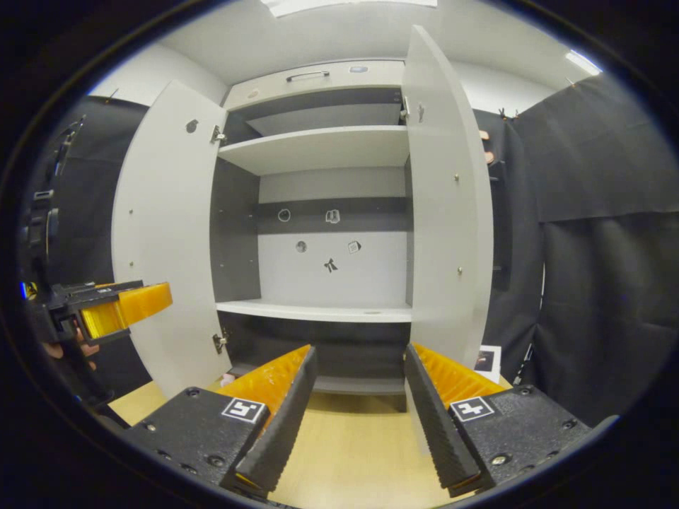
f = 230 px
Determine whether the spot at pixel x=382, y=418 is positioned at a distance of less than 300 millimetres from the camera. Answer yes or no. no
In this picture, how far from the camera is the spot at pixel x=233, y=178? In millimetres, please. 604 millimetres
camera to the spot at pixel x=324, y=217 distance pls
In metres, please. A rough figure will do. 0.72 metres
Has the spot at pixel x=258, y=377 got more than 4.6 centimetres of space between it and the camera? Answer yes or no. yes
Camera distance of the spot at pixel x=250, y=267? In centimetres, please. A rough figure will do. 72 centimetres
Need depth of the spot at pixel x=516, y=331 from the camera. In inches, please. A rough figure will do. 33 inches
